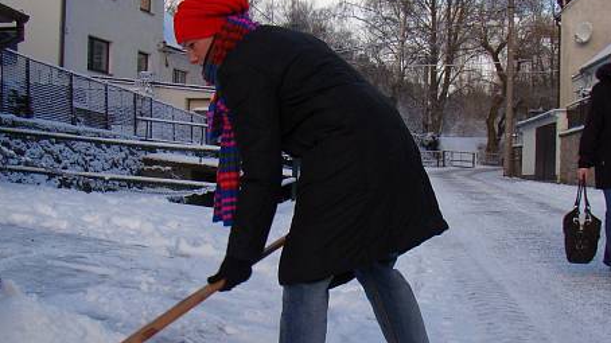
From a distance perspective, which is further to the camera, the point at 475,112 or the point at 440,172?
the point at 475,112

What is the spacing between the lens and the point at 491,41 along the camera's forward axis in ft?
142

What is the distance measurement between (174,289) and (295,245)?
2.22 meters

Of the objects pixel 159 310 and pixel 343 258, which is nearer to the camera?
pixel 343 258

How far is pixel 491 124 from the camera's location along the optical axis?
50.7m

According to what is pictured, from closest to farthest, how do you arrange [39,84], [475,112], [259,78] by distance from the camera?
[259,78] < [39,84] < [475,112]

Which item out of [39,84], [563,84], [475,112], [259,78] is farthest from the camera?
[475,112]

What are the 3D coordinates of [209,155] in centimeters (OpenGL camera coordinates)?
(-144, 24, -1064)

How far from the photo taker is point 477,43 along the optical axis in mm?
41124

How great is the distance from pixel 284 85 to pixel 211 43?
0.31m

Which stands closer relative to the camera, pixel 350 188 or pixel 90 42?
pixel 350 188

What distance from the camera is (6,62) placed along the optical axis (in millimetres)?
13932

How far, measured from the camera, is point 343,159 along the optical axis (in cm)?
227

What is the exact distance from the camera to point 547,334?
144 inches

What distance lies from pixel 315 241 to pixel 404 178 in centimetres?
38

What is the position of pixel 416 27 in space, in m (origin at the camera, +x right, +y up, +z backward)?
(6.18, 8.00, -39.27)

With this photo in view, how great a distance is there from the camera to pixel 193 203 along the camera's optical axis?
9.82 metres

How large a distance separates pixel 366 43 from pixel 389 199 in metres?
38.0

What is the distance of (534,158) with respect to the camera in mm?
29531

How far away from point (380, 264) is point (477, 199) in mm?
10501

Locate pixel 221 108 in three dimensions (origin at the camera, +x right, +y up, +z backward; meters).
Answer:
(-0.29, 0.22, -2.44)

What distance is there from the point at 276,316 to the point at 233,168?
170 cm

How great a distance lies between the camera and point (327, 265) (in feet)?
7.36
